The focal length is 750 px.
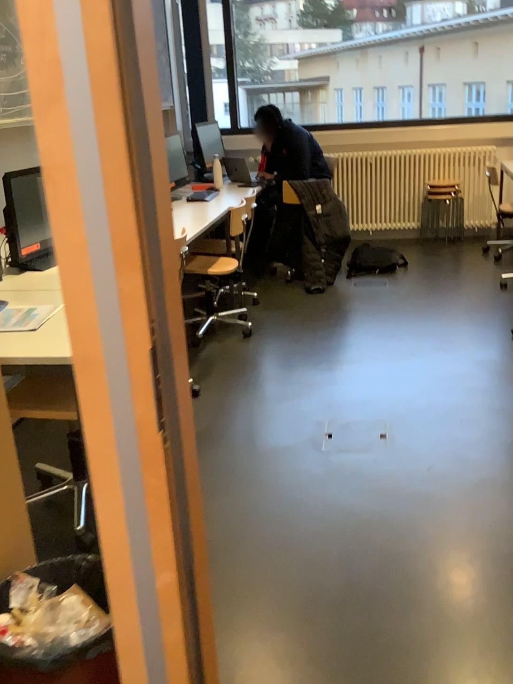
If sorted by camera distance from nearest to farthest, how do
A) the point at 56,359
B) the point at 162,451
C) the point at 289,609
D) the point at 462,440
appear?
the point at 162,451 < the point at 289,609 < the point at 56,359 < the point at 462,440

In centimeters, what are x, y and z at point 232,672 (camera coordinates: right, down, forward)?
(-6, 87, 196)

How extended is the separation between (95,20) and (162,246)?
0.32 meters

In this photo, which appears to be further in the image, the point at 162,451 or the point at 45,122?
the point at 162,451

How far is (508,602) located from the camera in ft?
7.01

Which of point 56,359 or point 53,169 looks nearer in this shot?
point 53,169

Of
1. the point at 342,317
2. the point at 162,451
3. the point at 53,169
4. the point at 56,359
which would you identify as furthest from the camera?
the point at 342,317

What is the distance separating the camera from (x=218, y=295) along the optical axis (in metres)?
4.86

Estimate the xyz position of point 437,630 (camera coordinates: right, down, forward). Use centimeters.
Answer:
(50, 80, 205)

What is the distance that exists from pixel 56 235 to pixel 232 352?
3.28 m

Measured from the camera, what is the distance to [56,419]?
234 cm

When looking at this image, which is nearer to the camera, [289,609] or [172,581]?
[172,581]

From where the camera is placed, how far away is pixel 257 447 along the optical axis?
10.6 feet

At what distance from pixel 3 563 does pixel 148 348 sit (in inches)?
38.1

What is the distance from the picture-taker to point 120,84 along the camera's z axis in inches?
40.1

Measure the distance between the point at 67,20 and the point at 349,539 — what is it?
1942 millimetres

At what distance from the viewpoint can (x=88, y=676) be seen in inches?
66.2

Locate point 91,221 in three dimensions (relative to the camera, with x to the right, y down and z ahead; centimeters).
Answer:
(-23, -17, 105)

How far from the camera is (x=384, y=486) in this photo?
9.27 feet

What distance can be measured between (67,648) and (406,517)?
134 cm

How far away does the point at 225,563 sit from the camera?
8.02 ft

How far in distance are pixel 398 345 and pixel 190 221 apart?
4.62 feet

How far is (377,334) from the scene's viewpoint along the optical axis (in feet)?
14.8
